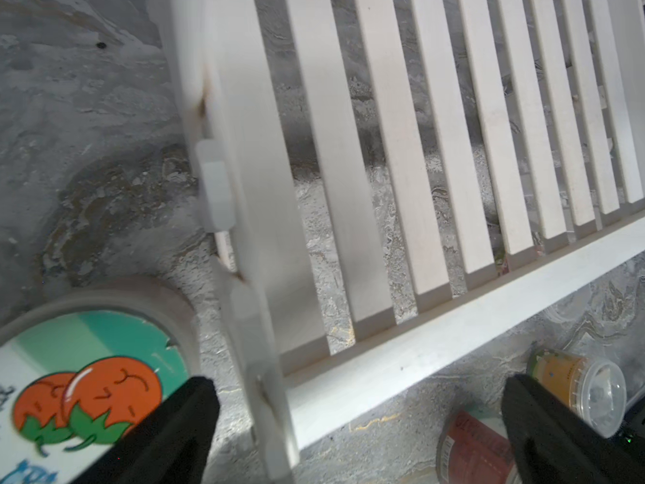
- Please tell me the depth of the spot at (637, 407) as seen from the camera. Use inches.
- approximately 16 in
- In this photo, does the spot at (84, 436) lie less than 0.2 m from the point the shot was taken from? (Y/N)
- Y
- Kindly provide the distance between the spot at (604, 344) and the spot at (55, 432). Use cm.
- approximately 54 cm
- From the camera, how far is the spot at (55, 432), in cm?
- approximately 14 cm
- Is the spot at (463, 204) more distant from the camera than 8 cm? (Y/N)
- Y
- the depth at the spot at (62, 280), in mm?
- approximately 215 mm
